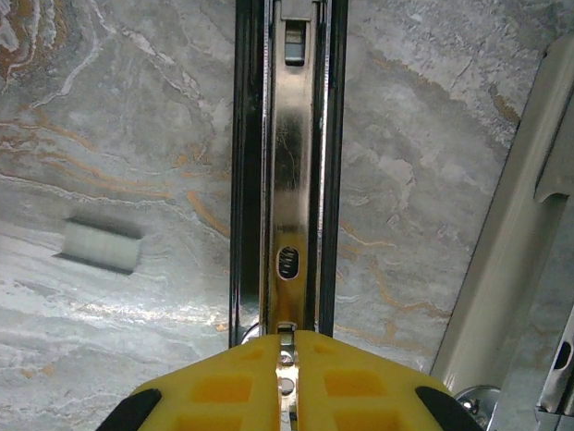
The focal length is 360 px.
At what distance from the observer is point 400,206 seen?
124 mm

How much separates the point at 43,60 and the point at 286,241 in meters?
0.094

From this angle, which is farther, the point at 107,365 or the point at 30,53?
the point at 107,365

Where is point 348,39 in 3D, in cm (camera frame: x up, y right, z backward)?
(5.5, 1.9, -11.2)

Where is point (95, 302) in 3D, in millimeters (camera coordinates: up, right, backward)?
(-31, -68, -128)

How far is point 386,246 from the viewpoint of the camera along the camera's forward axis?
126 millimetres

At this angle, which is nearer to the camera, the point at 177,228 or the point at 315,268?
the point at 315,268

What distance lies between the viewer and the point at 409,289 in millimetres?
130

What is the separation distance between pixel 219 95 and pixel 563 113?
10.6cm

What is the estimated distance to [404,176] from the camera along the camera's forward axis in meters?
0.121

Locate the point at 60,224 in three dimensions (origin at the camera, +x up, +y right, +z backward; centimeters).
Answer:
(-0.3, -7.7, -12.1)

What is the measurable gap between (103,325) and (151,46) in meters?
0.097

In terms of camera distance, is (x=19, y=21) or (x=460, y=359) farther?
(x=460, y=359)

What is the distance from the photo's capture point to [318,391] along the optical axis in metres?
0.063

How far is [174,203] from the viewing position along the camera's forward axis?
0.397 ft

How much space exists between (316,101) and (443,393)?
0.071m

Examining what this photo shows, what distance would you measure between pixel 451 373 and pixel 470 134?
0.278ft

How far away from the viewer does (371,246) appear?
4.97 inches

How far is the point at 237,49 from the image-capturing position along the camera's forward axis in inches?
4.04

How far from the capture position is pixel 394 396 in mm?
61

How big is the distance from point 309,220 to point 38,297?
0.338 ft
